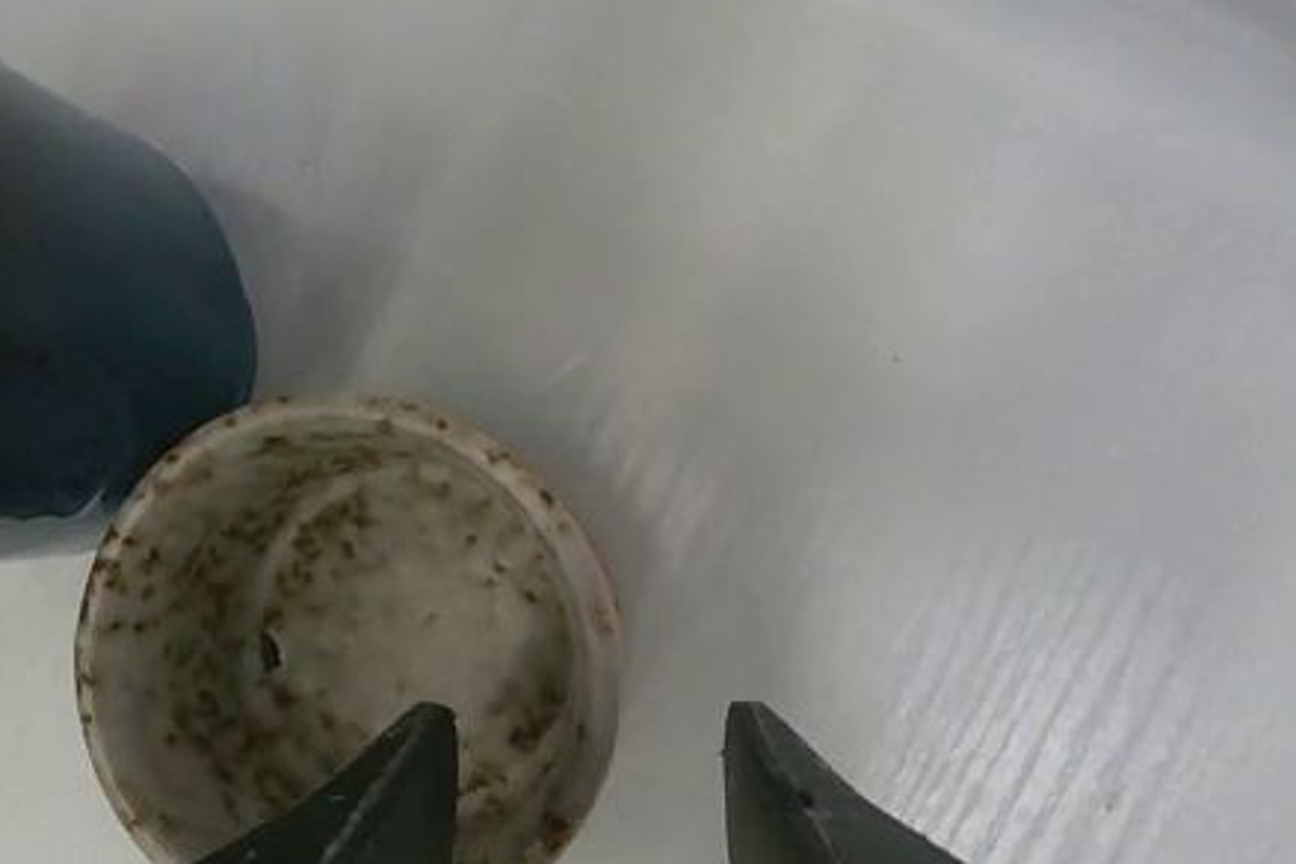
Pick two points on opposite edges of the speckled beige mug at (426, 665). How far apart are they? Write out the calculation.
True span ≈ 7.0 cm
Opposite edges: (88, 592), (617, 707)
Span in the image = √((617 − 88)² + (707 − 592)²) = 541 px
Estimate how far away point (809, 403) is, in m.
0.177
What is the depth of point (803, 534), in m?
0.178
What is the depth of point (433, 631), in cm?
18.0
